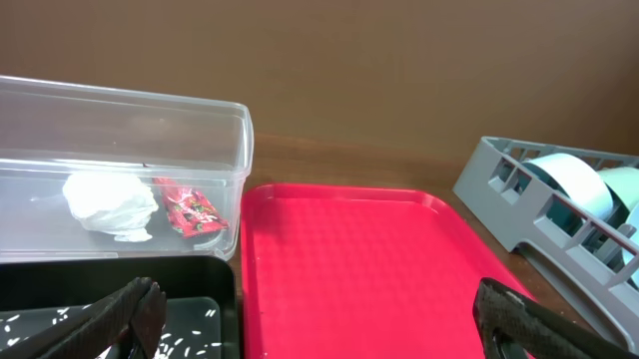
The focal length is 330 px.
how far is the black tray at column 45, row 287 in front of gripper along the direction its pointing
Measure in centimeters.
11.0 cm.

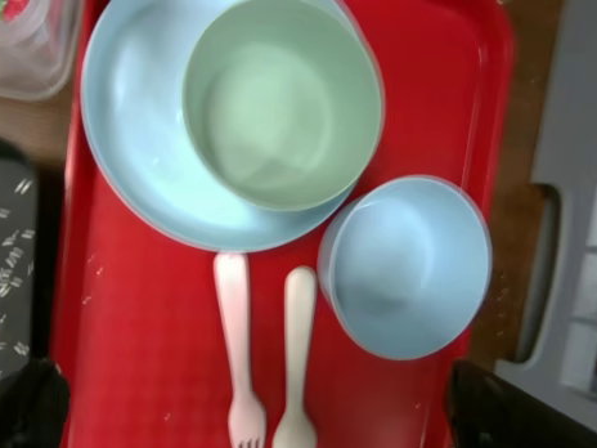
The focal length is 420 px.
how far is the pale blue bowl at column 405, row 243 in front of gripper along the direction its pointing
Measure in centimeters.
20.7 cm.

